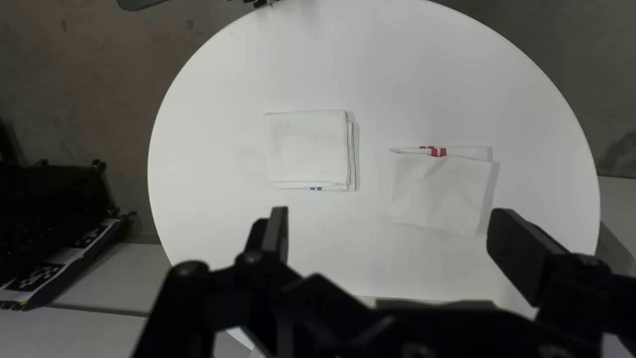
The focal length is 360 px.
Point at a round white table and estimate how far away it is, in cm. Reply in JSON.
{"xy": [213, 148], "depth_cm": 77.4}
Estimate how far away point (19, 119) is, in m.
1.992
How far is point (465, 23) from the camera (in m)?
0.558
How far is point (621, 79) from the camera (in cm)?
116.6
